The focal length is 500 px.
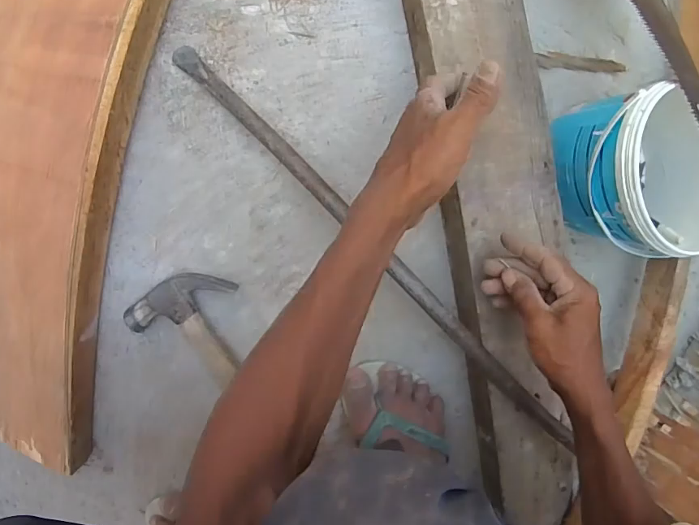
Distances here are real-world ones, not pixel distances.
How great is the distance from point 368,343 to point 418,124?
1.000ft

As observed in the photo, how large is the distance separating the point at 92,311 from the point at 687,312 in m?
0.830

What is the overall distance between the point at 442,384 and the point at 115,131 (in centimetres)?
46.7

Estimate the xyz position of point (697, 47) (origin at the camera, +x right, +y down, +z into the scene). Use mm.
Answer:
(458, -282, 500)

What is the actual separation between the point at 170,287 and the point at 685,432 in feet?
2.304

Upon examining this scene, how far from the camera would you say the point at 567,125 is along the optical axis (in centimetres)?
49.7

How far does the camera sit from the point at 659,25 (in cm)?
39.4

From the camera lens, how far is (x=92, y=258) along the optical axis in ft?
1.594

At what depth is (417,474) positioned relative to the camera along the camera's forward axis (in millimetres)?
226

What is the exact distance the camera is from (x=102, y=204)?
47.7 centimetres

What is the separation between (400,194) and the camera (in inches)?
13.27

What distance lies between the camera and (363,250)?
32.8cm

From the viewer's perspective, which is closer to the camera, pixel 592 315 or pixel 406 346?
pixel 592 315

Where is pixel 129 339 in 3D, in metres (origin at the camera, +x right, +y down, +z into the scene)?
(-0.257, 0.092, 0.541)

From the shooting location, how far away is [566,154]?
0.497 meters

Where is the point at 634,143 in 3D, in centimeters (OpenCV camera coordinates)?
(25.5, -10.5, 38.7)

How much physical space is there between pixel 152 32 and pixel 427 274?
410mm

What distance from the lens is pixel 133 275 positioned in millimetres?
532

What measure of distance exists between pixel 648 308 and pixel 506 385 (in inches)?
8.67

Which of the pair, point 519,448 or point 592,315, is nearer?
point 592,315
